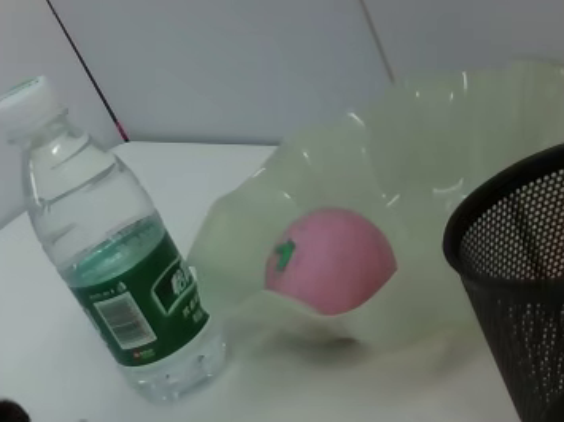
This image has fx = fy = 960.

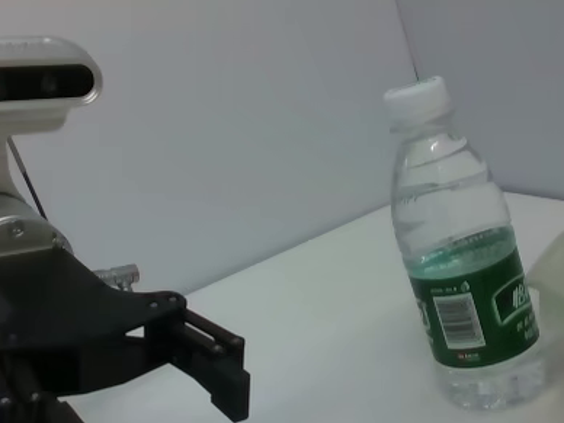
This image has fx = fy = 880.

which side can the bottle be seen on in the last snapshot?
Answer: Right.
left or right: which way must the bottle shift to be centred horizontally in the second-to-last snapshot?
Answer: Right.
